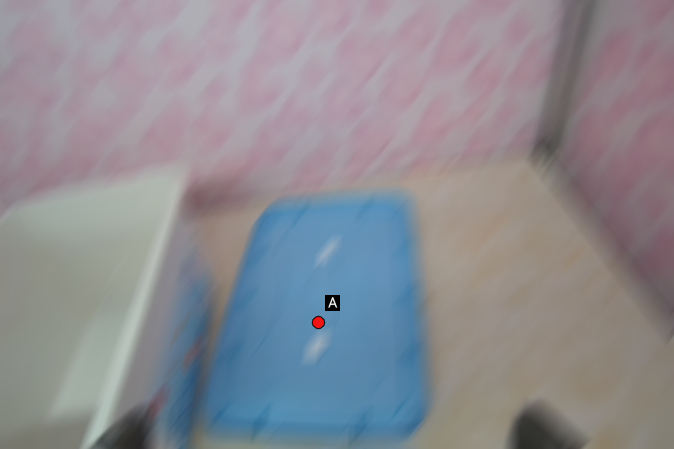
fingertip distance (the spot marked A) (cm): 38
